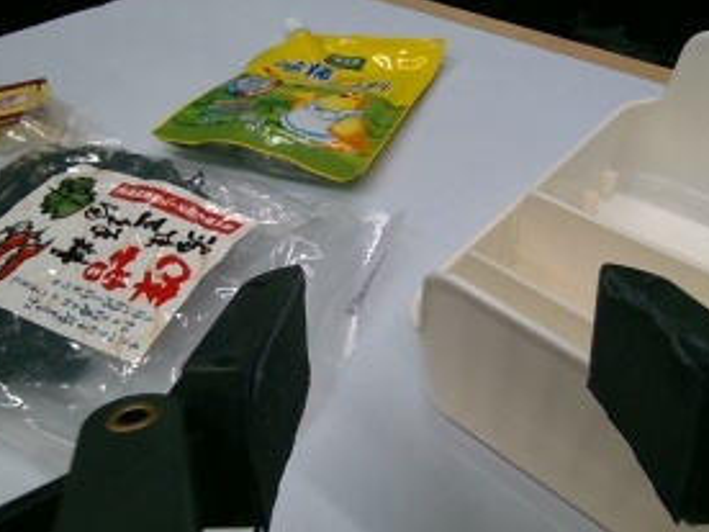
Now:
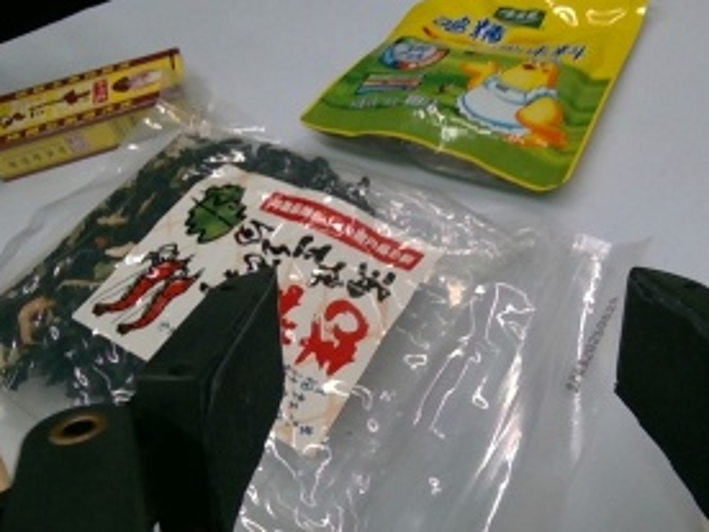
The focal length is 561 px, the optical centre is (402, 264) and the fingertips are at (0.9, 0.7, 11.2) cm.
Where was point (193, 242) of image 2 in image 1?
[47, 219]
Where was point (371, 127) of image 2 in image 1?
[210, 136]
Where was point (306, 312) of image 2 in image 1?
[141, 264]
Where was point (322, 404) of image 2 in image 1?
[148, 327]
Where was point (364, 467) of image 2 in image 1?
[176, 368]
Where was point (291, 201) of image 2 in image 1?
[135, 189]
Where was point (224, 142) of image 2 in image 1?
[82, 148]
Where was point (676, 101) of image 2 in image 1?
[457, 122]
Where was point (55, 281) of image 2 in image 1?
out of view
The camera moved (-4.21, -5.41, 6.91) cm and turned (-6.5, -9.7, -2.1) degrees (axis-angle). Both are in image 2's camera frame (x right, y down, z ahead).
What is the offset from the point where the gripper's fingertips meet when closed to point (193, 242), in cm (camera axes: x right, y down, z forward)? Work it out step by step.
Match in image 1: (47, 219)
Lens distortion: small
Without the rotation = (47, 219) rotated by (6.5, 9.7, 2.1) degrees = (167, 150)
Parallax in y = 150 − 242 = -92 px
Pixels from centre = 150 − 264 = -114 px
Depth = (focal length × move down − pixels from centre × move ahead) / parallax = (561 × (-5.41) − (-114) × 6.91) / (-92) = (-3035.01 − (-787.74)) / (-92) = -2247.27 / (-92) = 24.4 cm
Right of the camera = (x − centre x) × depth / focal length = (193 − 402) × 24.4 / 561 = -9.1 cm
Down from the camera = (y − centre y) × depth / focal length = (242 − 264) × 24.4 / 561 = -1.0 cm
From the fingertips = (right, down, depth) − fingertips = (-9.1, -1.0, 24.4) − (0.9, 0.7, 11.2) = (-10.0, -1.7, 13.2) cm
Between the fingers? no
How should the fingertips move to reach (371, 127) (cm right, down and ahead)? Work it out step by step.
Match in image 1: (210, 136)
Lens distortion: small
Without the rotation = (210, 136) rotated by (6.5, 9.7, 2.1) degrees = (313, 69)
Parallax in x = 313 − 371 = -58 px
Pixels from centre = 313 − 402 = -89 px
Depth = (focal length × move right − pixels from centre × move ahead) / parallax = (561 × (-4.21) − (-89) × 6.91) / (-58) = (-2361.81 − (-614.99)) / (-58) = -1746.82 / (-58) = 30.1 cm
Right of the camera = (x − centre x) × depth / focal length = (371 − 402) × 30.1 / 561 = -1.7 cm
Down from the camera = (y − centre y) × depth / focal length = (127 − 264) × 30.1 / 561 = -7.4 cm
From the fingertips = (right, down, depth) − fingertips = (-1.7, -7.4, 30.1) − (0.9, 0.7, 11.2) = (-2.6, -8.1, 18.9) cm
Between the fingers? no
